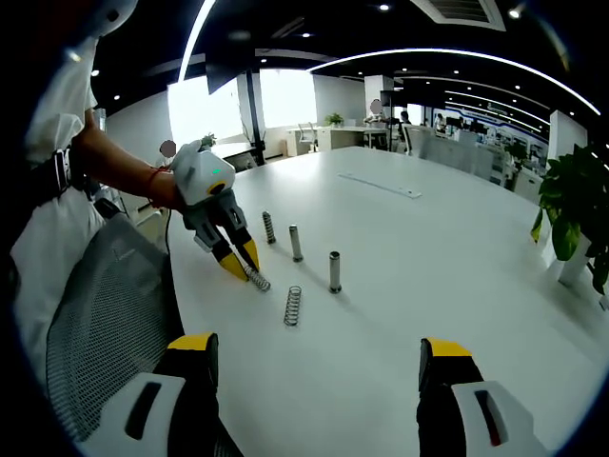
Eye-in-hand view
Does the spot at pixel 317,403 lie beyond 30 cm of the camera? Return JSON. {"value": false}
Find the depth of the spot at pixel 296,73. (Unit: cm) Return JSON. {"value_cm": 373.8}
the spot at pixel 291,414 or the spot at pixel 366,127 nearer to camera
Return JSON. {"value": "spot at pixel 291,414"}
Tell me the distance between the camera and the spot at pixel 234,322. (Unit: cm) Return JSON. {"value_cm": 22.4}
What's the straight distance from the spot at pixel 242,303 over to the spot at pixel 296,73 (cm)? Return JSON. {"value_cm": 560.3}
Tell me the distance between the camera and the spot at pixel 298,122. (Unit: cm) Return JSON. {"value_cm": 444.1}
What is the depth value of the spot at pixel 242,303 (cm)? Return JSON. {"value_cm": 24.9}
